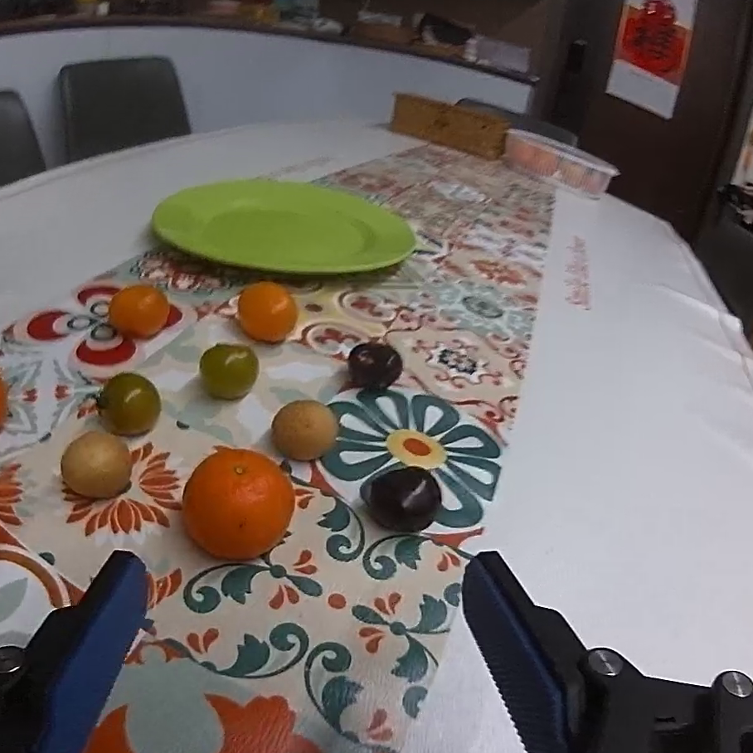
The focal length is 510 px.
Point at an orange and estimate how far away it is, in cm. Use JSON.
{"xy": [240, 494], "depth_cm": 16.8}
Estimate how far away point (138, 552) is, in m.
0.179
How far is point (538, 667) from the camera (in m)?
0.075
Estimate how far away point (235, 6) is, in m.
1.475
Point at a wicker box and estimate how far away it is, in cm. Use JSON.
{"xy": [443, 123], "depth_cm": 96.0}
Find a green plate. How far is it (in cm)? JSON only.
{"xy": [258, 225], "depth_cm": 42.4}
